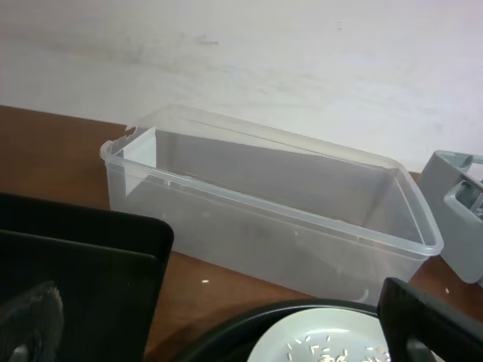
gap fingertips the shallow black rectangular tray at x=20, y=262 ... 0.274 metres.
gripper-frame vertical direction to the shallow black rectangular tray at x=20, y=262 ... Down.
